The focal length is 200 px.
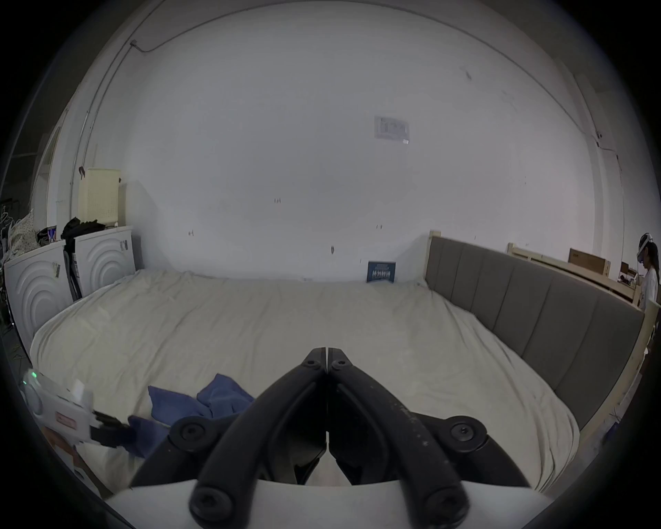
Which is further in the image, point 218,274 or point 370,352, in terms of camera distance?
point 218,274

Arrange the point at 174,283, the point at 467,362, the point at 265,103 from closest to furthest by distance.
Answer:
the point at 467,362 < the point at 174,283 < the point at 265,103

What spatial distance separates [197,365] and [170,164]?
1.45m

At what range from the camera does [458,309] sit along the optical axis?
2.250 ft

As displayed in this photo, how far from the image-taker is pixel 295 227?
1.13 metres

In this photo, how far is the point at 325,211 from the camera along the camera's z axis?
3.660 feet

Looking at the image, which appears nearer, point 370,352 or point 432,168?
point 370,352

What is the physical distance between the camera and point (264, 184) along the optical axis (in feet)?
3.51

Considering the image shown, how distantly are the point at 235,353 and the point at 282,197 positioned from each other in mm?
899

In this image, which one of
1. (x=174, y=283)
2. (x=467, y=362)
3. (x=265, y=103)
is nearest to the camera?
(x=467, y=362)

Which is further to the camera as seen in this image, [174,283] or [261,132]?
[261,132]

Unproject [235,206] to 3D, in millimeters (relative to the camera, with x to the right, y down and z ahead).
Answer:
(-594, -363, 1096)

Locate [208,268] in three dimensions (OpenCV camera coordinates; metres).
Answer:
(-0.847, 0.024, 1.182)

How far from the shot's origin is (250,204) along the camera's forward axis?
1095 mm

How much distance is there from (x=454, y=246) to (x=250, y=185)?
1.18m

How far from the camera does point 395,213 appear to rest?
1.12m

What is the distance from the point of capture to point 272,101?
0.93m

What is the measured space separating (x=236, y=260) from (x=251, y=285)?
0.952 feet

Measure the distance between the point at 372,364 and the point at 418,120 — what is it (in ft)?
4.58

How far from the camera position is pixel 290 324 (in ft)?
2.09

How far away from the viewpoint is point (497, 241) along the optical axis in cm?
115.7

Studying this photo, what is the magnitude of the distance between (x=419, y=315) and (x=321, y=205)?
78.8 cm

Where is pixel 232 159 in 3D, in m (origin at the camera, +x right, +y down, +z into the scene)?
(-0.624, -0.667, 1.022)
